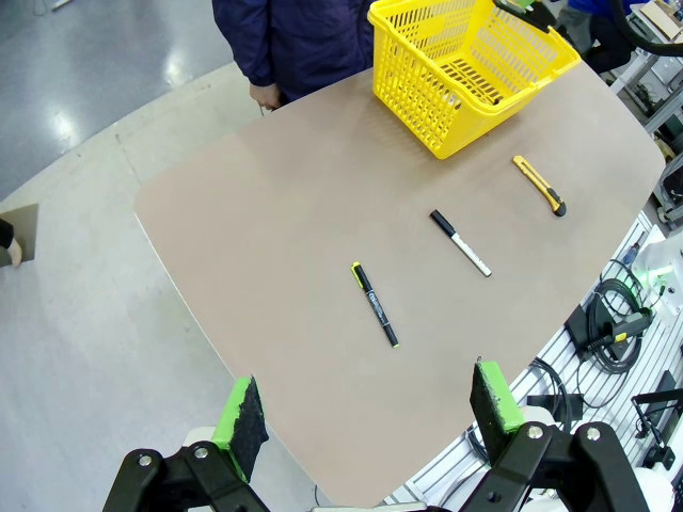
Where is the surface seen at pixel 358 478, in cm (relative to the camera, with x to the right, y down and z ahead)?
(2.4, 29.5, 46.7)

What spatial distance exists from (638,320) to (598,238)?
278 millimetres

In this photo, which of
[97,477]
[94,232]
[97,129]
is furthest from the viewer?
[97,129]

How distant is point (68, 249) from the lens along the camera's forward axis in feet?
4.435

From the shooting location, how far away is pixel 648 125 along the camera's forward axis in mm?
1640

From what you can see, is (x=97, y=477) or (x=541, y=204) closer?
(x=541, y=204)

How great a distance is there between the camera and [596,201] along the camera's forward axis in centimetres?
68.5

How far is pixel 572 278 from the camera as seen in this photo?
61.3 cm

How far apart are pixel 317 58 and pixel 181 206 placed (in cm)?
44.0

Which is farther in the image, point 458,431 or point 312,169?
point 312,169

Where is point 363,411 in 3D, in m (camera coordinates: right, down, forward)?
(0.032, 0.205, 0.499)

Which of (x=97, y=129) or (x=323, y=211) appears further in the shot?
(x=97, y=129)

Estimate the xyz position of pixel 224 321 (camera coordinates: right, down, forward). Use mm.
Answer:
(-159, 84, 513)

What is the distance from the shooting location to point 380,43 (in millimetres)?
534

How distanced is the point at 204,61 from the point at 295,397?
1912 mm

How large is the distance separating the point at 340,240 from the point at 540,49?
548mm

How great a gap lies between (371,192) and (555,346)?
0.514 metres

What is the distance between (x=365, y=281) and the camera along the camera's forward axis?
1.812 feet

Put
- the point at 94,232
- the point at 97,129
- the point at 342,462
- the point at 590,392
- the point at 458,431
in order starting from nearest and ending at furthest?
the point at 342,462 < the point at 458,431 < the point at 590,392 < the point at 94,232 < the point at 97,129

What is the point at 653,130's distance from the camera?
1637 mm

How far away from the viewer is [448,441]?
0.498m

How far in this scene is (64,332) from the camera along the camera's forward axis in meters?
1.244

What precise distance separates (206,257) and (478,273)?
417 millimetres
